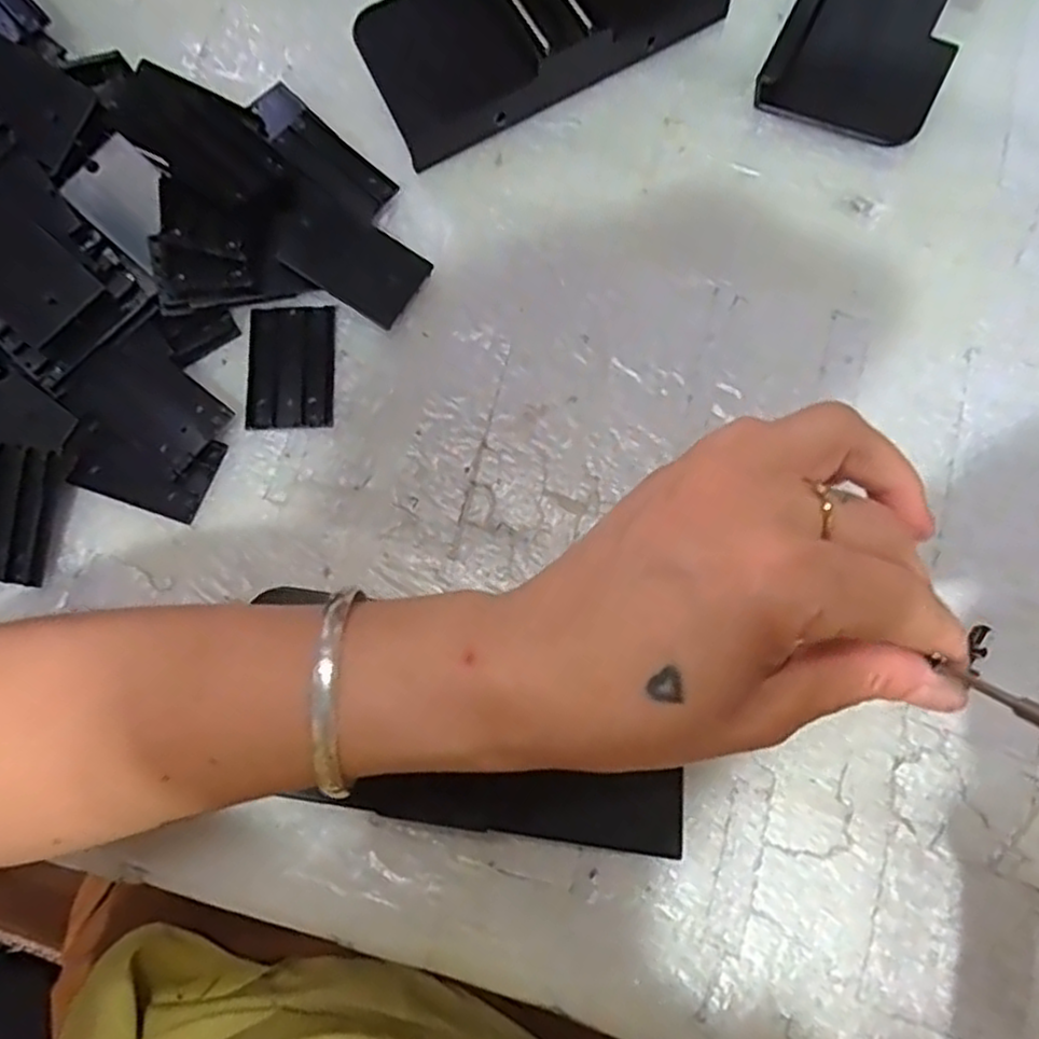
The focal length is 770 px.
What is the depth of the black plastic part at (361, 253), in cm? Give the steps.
Endpoints: (284, 184), (425, 280)
Physical size: about 7.2 cm
Size in the image = sqrt((425 - 284)^2 + (280 - 184)^2) = 171 px
Depth = focal length * physical size / size in the image = 770 * 7.2 / 171 = 32.4 cm
